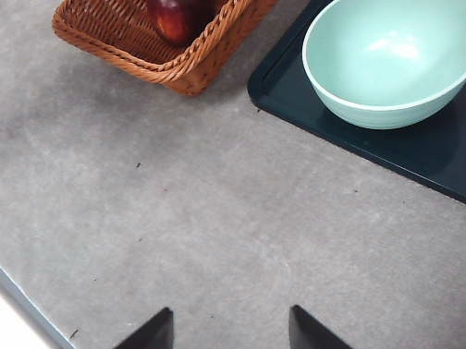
- the dark tray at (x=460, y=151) offset from the jaw tips along pointing direction: 20cm
- TCP correction for the teal bowl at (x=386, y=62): 13cm right; 7cm up
- the teal bowl forward offset from fingertips along the approach axis: 27cm
- sideways and up-down fingertip shift to the dark tray: 17cm right; 1cm up
